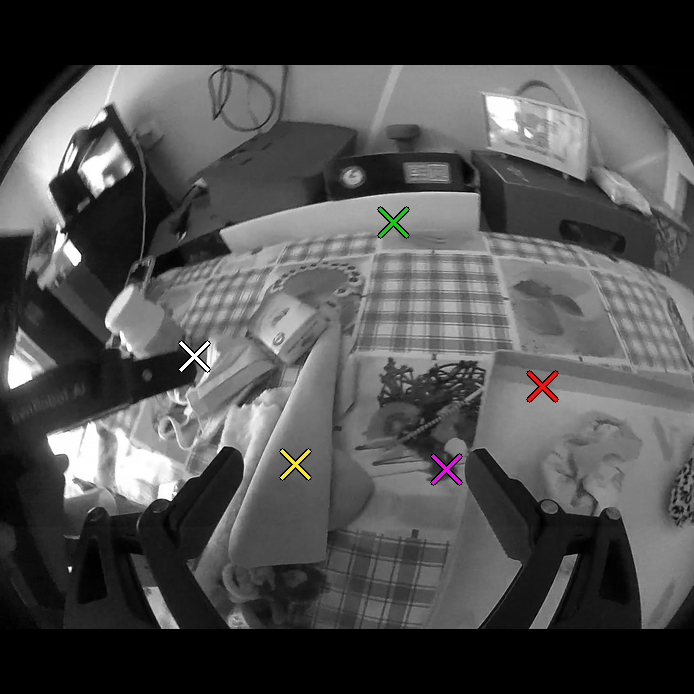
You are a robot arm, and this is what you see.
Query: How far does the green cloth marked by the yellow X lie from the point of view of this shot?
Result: 0.130m
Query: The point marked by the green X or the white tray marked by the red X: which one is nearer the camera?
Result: the white tray marked by the red X
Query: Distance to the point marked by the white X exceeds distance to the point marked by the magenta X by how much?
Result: 0.114m
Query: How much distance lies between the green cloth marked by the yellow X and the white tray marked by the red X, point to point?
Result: 0.161m
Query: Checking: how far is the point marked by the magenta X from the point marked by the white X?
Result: 0.263m
